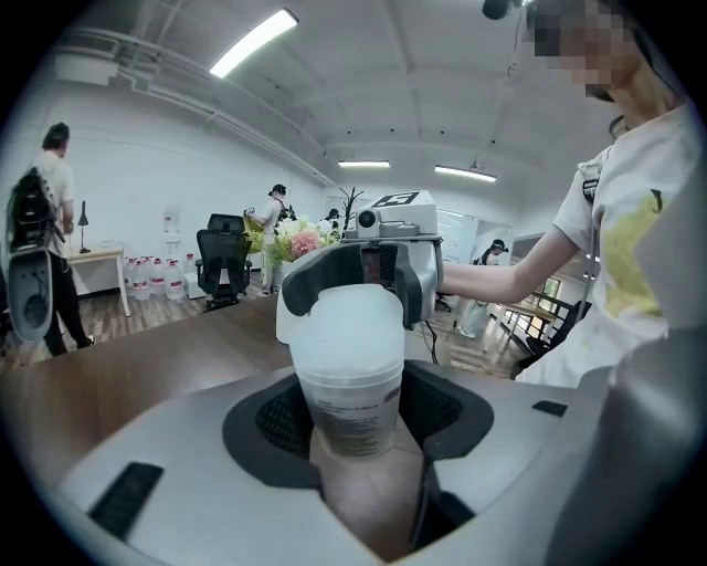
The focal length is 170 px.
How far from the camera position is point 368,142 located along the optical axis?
11.094ft

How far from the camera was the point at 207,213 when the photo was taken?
217.7cm

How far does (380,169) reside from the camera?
422.5 centimetres

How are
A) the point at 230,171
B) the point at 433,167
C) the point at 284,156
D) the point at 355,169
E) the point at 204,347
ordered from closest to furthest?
the point at 204,347
the point at 230,171
the point at 284,156
the point at 433,167
the point at 355,169

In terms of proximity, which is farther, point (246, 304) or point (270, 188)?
point (270, 188)

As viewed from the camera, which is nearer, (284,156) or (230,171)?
(230,171)

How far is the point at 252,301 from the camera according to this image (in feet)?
2.086

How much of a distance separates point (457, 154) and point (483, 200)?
4.596ft

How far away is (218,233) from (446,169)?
3674 millimetres

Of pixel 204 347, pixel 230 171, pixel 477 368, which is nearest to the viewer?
pixel 204 347

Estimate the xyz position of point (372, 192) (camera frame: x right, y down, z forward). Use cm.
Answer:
(49.8, -250.8, 444.3)

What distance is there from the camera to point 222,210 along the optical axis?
242.9 cm

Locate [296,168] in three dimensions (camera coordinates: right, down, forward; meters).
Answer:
(-1.541, -2.942, 3.774)

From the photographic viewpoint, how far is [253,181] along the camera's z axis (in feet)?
9.274

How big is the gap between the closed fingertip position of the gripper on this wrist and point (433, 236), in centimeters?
11.6

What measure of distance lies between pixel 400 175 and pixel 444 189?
1.255 metres

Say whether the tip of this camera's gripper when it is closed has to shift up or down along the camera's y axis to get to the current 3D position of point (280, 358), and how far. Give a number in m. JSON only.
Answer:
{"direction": "down", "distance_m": 0.145}

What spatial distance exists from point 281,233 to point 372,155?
489.3cm

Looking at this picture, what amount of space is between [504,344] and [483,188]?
3.792m

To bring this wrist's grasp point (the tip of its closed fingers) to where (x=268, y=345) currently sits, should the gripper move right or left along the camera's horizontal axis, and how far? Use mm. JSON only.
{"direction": "left", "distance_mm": 247}

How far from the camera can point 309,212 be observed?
4761 mm

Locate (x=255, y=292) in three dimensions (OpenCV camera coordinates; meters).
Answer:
(-1.612, 0.193, 2.468)

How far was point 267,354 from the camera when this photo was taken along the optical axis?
380mm

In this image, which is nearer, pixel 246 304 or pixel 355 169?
pixel 246 304

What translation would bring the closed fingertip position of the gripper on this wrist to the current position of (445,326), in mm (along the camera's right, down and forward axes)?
(1558, 749, 2530)

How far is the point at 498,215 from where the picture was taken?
339.6cm

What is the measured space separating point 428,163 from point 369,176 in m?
1.662
